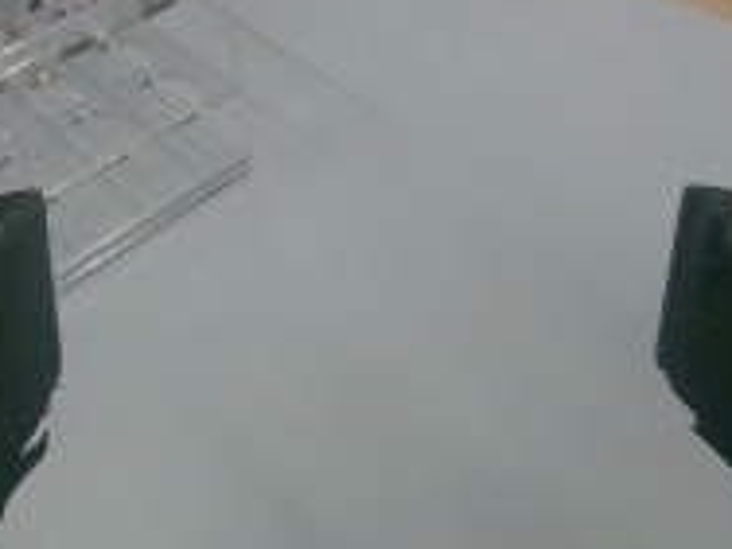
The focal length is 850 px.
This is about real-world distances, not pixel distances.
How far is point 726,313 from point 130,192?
0.651 feet

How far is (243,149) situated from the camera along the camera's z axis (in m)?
0.264

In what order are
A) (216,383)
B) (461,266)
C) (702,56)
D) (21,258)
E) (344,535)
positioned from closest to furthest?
(21,258) < (344,535) < (216,383) < (461,266) < (702,56)

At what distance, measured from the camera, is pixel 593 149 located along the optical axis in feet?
0.883

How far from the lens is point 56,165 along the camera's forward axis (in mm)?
253

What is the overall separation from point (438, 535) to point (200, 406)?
0.214ft

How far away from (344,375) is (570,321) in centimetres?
6.1

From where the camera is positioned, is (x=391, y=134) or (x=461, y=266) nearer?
(x=461, y=266)

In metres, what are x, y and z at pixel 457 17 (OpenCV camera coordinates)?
(0.033, -0.095, 0.315)

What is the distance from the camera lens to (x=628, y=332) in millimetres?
225

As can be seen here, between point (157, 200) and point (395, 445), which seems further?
point (157, 200)

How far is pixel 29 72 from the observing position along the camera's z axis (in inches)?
7.29

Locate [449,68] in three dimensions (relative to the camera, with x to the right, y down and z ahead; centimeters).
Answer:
(2.8, -7.2, 29.5)

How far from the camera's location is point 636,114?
27.9 centimetres

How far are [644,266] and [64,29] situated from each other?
0.164 meters

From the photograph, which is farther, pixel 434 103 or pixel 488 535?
pixel 434 103

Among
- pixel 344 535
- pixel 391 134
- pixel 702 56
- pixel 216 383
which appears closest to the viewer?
pixel 344 535

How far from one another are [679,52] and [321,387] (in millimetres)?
181

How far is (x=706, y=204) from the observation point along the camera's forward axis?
93 mm

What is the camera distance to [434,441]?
205 mm

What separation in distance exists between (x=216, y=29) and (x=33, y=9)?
118 mm

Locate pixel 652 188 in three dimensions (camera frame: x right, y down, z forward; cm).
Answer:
(8.4, -2.6, 25.8)

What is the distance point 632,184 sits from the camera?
0.850 feet
